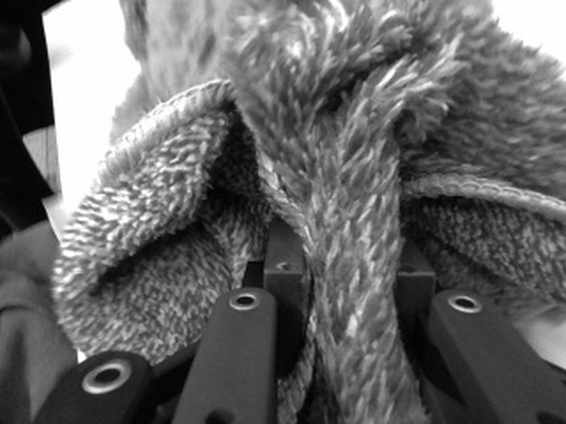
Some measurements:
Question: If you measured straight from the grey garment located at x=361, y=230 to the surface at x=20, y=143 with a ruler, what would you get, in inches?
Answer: 20.3 in.

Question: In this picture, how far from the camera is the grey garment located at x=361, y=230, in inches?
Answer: 2.9 in.

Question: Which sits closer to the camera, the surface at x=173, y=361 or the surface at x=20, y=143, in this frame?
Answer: The surface at x=173, y=361.

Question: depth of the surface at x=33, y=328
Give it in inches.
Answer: 10.7 in.

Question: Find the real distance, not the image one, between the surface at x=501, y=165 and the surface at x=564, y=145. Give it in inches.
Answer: 0.5 in.

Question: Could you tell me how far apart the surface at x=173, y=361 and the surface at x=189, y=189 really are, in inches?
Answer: 1.5 in.

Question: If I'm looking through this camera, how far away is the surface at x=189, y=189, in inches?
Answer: 3.5 in.

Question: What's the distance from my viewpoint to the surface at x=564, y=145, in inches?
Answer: 3.2 in.

